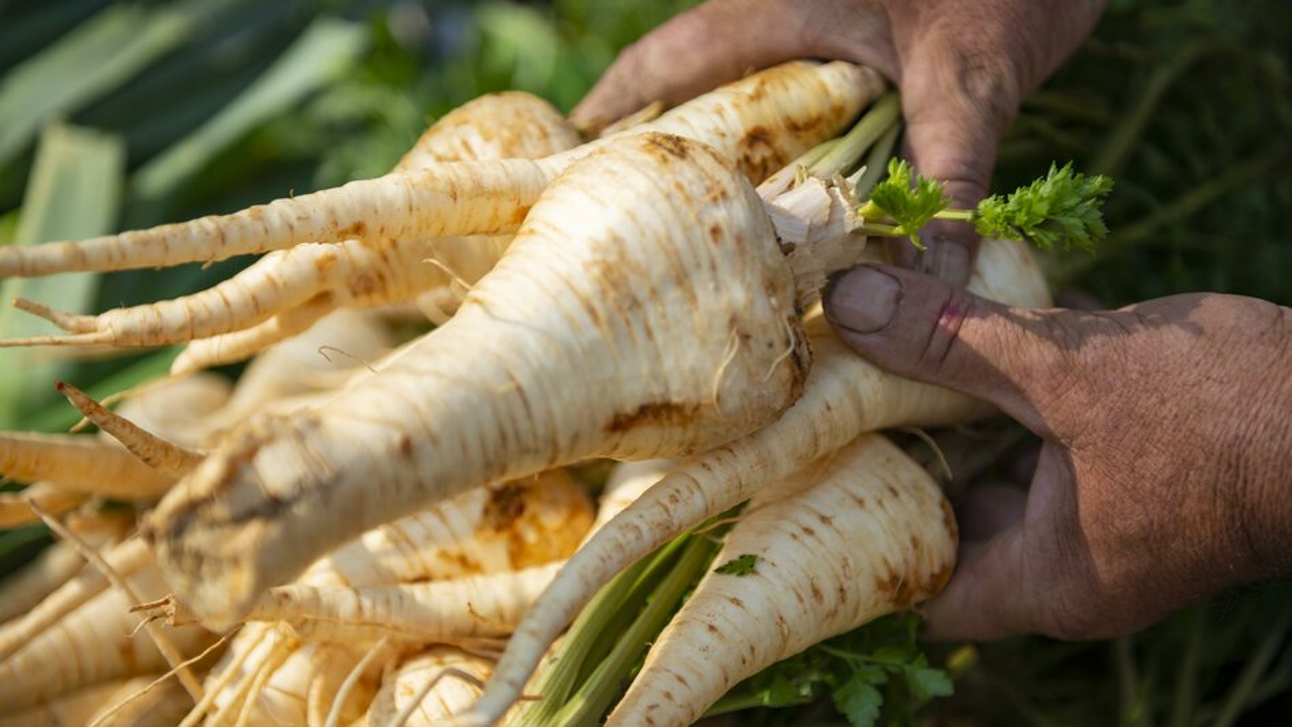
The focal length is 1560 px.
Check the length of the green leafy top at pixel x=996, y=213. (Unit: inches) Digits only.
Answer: 2.6
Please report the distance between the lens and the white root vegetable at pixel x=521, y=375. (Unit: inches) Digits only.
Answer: 15.6
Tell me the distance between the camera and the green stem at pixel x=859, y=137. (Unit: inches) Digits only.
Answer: 19.1
